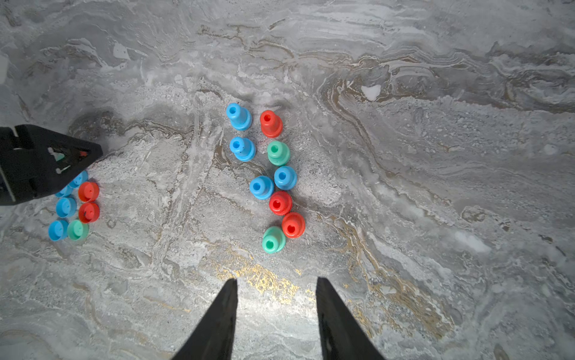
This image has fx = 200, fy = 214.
Someone behind the camera has a finger on the stamps at pixel (x=280, y=203). Should I tell them to slide it right or left to reach the loose caps at pixel (x=66, y=207)?
left

With x increasing rightward in the image, would sorting the list [the stamps at pixel (x=280, y=203), the loose caps at pixel (x=66, y=207)] by descending x leave it unchanged?
yes

